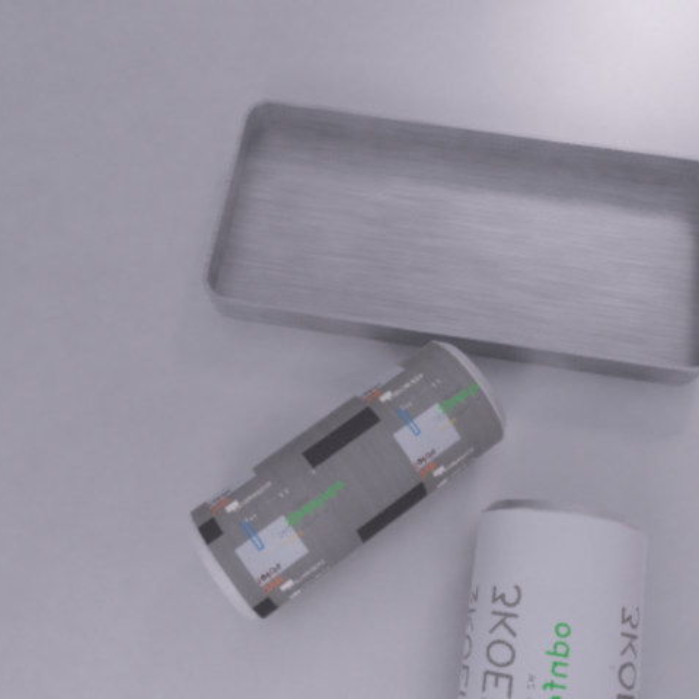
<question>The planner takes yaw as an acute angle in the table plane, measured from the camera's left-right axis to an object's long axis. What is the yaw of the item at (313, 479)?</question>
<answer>36°.</answer>
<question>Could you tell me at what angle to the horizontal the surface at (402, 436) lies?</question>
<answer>9°.</answer>
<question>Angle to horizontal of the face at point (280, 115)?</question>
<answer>90°.</answer>
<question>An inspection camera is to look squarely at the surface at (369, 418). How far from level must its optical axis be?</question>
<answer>67°.</answer>
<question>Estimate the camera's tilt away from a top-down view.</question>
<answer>19°.</answer>
